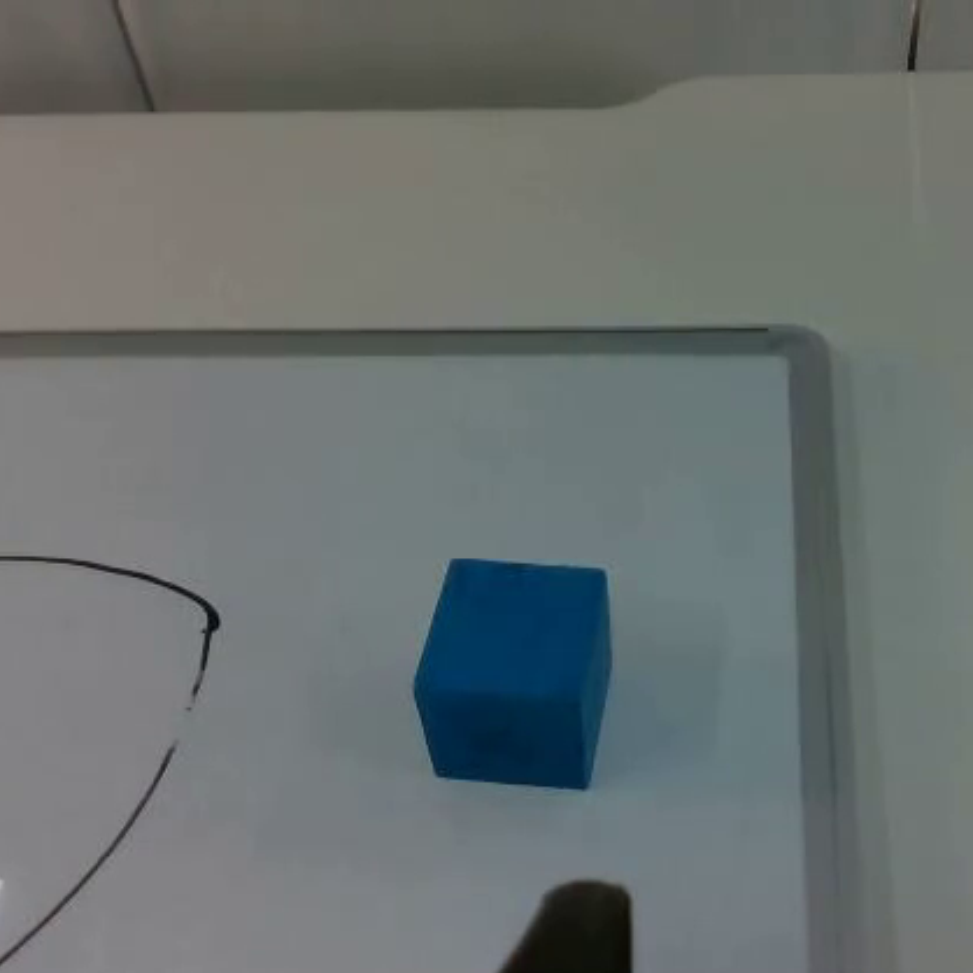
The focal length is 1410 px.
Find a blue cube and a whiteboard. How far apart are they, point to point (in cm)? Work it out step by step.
Blue cube: at (515, 664), depth: about 41.0 cm
Whiteboard: at (303, 908), depth: about 41.9 cm
Gap in the image plane: about 9.6 cm
Depth gap = 41.9 - 41.0 = 0.9 cm
Distance = sqrt(gap in the image plane^2 + depth gap^2) = sqrt(9.6^2 + 0.9^2) = 9.6 cm
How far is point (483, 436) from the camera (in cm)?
55.0
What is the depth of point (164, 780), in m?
0.450
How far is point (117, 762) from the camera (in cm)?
45.5
